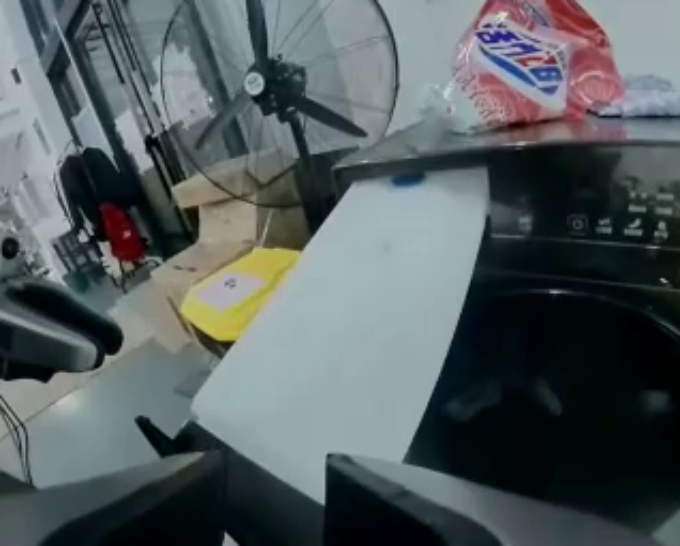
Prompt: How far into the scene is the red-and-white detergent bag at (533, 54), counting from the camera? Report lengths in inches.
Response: 13.9

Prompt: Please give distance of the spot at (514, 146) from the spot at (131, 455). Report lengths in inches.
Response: 58.0

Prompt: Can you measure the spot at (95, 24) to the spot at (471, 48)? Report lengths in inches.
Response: 121.8

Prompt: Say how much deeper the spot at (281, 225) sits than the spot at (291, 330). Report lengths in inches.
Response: 47.2

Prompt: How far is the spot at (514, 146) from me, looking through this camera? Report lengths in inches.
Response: 11.9

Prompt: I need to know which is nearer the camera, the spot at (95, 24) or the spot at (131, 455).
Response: spot at (131, 455)

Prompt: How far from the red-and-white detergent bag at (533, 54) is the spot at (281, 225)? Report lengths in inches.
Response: 49.3

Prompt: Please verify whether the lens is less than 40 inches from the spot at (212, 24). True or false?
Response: false

